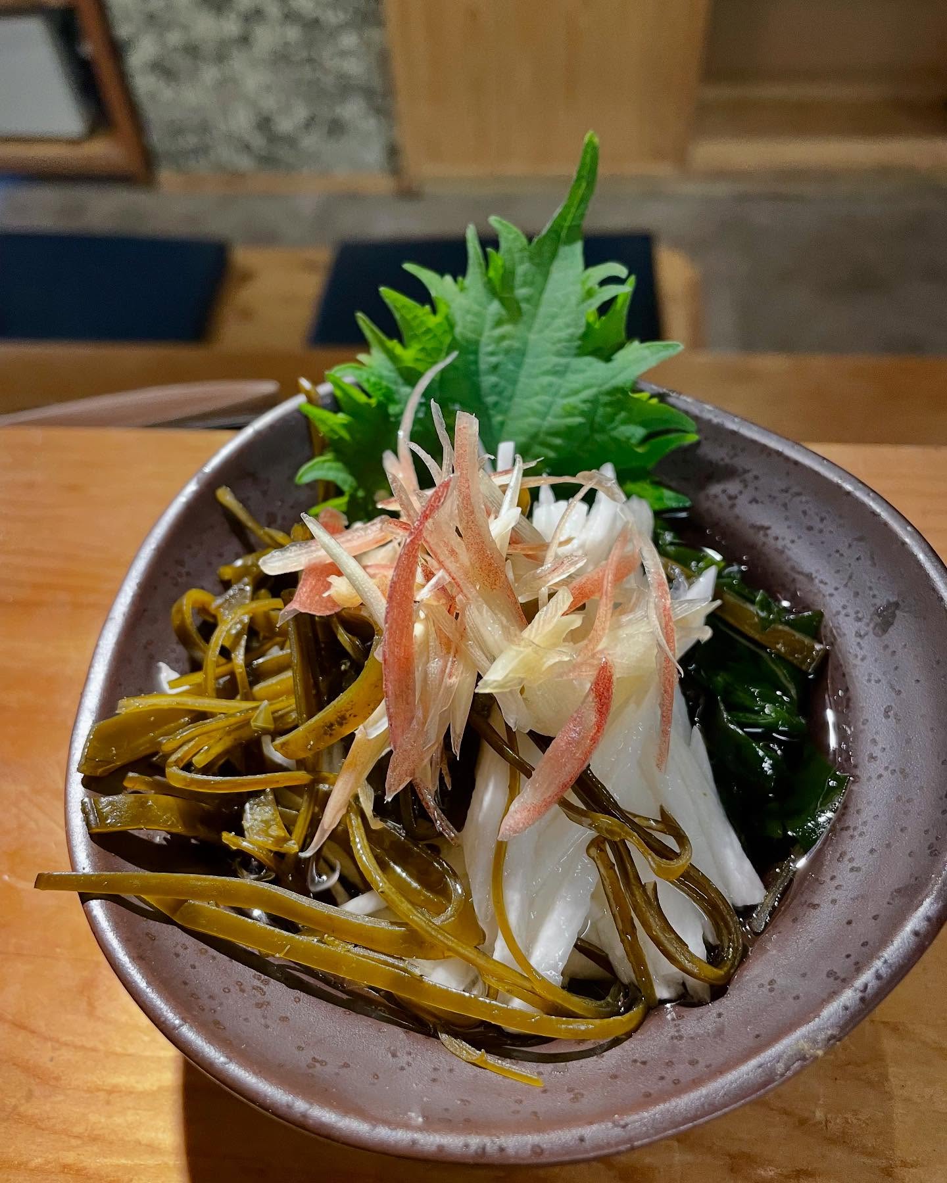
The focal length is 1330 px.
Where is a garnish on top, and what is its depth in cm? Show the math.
Pixel: (509, 363)
Edge pixels: (310, 417), (680, 346)
Span in the image = √((680 - 310)² + (417 - 346)²) = 377 px
Physical span ≈ 7.0 cm
Distance = focal length · physical span / span in the image = 1330 · 7.0 / 377 = 24.7 cm
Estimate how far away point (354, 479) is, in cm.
24.4
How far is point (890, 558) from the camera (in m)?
0.215
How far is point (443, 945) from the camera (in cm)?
19.3
